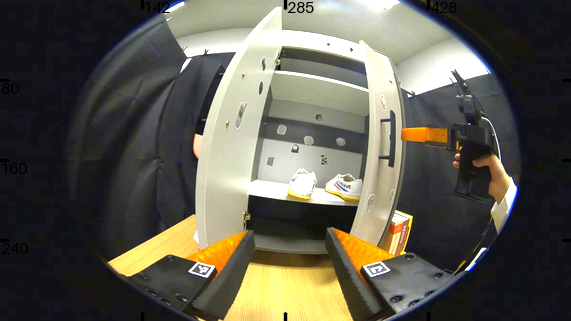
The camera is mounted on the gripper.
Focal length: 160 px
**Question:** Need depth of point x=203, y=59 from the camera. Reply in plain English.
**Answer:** The camera depth at point x=203, y=59 is 862 millimetres.

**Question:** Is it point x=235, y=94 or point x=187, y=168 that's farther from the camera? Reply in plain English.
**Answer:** For point x=235, y=94 versus point x=187, y=168, the deeper object is point x=187, y=168.

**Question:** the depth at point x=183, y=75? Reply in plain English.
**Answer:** The camera sees point x=183, y=75 at a depth of 771 millimetres.

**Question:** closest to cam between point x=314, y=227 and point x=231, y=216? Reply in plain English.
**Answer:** Of point x=231, y=216 and point x=314, y=227, the one nearer the lens is point x=231, y=216.

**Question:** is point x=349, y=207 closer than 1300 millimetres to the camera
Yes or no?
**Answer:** Yes

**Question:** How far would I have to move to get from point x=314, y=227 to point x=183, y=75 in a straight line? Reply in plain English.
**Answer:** Going straight from point x=314, y=227 to point x=183, y=75 covers 1403 millimetres.

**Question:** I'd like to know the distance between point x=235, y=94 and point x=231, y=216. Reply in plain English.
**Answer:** Point x=235, y=94 and point x=231, y=216 sit about 274 millimetres from each other.

